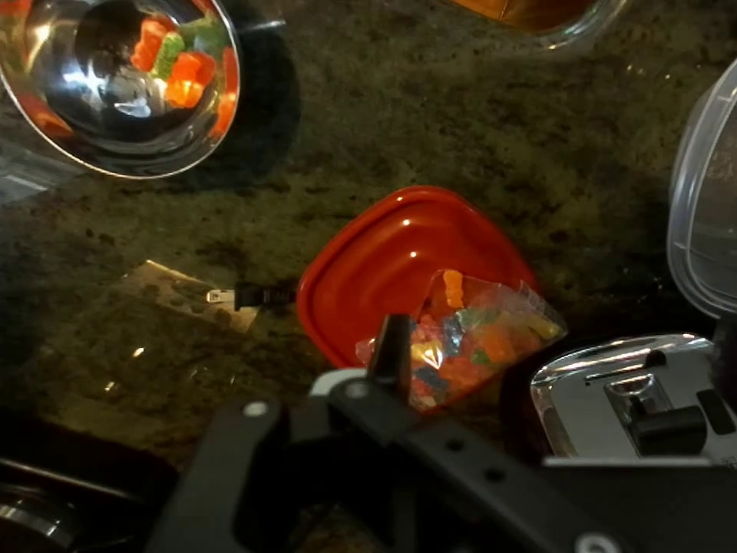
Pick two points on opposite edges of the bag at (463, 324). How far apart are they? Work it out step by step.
Real size ≈ 8.3 cm
Endpoints: (433, 276), (495, 376)
Size in the image = sqrt((495 - 433)^2 + (376 - 276)^2) = 118 px
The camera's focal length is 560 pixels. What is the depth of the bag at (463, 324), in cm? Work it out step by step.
Depth = focal length * real size / size in the image = 560 * 8.3 / 118 = 39.4 cm
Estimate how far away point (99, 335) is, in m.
0.421
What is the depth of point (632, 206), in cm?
39.2
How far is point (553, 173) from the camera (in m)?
0.381
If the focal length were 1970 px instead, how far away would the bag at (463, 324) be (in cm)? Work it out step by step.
Depth = focal length * real size / size in the image = 1970 * 8.3 / 118 = 138.6 cm
